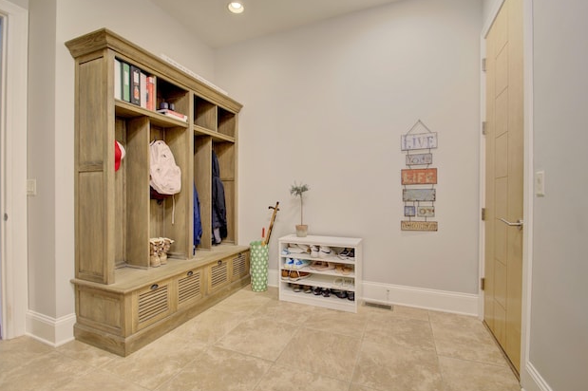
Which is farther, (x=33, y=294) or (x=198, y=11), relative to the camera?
(x=198, y=11)

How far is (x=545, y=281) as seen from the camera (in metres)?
1.32

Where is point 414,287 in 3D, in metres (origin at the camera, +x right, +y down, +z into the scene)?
(1.18, 0.89, 2.65)

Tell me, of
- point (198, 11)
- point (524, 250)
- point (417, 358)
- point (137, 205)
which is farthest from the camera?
point (198, 11)

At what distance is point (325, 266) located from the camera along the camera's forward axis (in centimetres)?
275

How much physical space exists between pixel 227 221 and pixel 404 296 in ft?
7.10

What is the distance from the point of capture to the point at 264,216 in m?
3.30

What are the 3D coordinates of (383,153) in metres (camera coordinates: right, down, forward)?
(0.91, -0.43, 2.76)

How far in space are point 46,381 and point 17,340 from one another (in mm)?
762

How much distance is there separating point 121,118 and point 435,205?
2987 millimetres

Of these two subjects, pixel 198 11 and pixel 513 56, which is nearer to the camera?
pixel 513 56

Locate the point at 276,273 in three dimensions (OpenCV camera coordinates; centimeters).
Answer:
(-20, 93, 321)

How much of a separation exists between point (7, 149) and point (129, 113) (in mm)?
870

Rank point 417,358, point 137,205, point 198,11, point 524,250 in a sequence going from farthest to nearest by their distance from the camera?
point 198,11, point 137,205, point 417,358, point 524,250

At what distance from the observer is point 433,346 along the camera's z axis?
6.39 ft

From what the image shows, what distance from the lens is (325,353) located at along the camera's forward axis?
1863 mm

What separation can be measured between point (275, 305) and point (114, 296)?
4.57 feet

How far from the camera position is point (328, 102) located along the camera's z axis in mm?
2986

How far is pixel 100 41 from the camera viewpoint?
1.87 m

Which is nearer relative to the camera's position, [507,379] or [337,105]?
[507,379]

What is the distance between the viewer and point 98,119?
1927mm

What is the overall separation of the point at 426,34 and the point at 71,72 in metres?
3.07

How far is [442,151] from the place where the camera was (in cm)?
256
